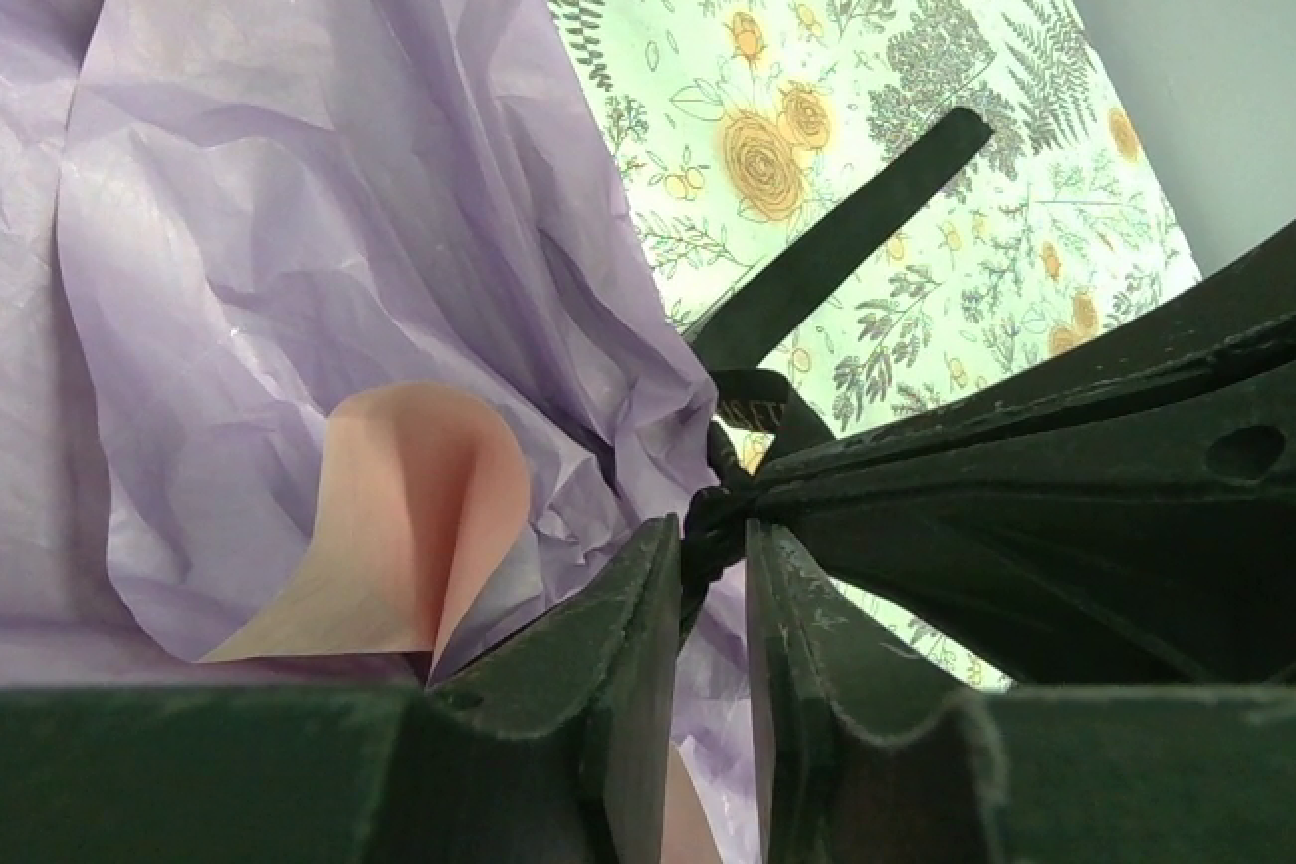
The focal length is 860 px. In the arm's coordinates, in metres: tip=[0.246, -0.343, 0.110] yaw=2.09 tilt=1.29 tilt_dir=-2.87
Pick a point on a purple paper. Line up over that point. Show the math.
Purple paper: pixel (281, 128)
Going straight down, the gripper lands at: (692, 548)
Offset right in the picture ≈ -0.071 m
Offset up in the picture ≈ 0.081 m
Picture right, in the arm's axes = (cos(yaw), sin(yaw)) = (cos(2.09), sin(2.09)) = (-0.496, 0.868)
Picture up, in the arm's axes = (-sin(yaw), cos(yaw)) = (-0.868, -0.496)
Move = offset right * picture right + offset up * picture up = -0.071 * (-0.496, 0.868) + 0.081 * (-0.868, -0.496) = (-0.035, -0.102) m
Goal = tip + move = (0.246, -0.343) + (-0.035, -0.102) = (0.211, -0.445) m
Length of the move = sqrt((-0.035)^2 + (-0.102)^2) = 0.108 m
Lined up before the move (within 0.02 m)? 0.108 >= 0.02, so no
